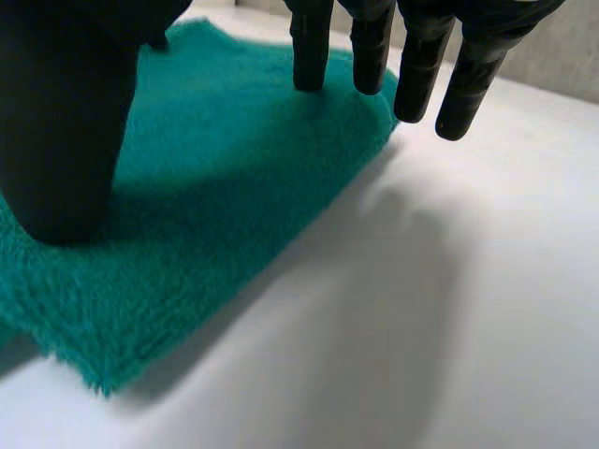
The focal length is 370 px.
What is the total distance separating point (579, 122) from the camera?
42.9cm

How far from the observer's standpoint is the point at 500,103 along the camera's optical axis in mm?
453

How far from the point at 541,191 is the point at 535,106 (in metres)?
0.200

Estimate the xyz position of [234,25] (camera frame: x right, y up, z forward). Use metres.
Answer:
(-0.106, 0.336, 0.629)

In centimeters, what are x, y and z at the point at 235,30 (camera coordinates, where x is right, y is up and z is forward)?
(-10.0, 31.4, 60.2)

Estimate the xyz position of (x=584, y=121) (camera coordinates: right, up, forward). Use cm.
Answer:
(34.0, 11.8, 43.0)

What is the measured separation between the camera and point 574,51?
18.54 inches

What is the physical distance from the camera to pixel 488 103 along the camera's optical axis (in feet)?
1.473

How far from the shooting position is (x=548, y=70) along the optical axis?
0.495 m

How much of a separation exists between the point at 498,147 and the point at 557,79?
22.9 centimetres

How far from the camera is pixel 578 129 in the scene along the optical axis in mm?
414

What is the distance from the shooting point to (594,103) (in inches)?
18.67

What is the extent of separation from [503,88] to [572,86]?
0.087 m

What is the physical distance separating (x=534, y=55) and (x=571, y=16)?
0.176 ft

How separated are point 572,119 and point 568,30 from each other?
0.131 metres

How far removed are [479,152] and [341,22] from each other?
0.449 metres

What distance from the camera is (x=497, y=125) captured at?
1.324 feet

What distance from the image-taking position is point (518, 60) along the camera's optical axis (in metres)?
0.514
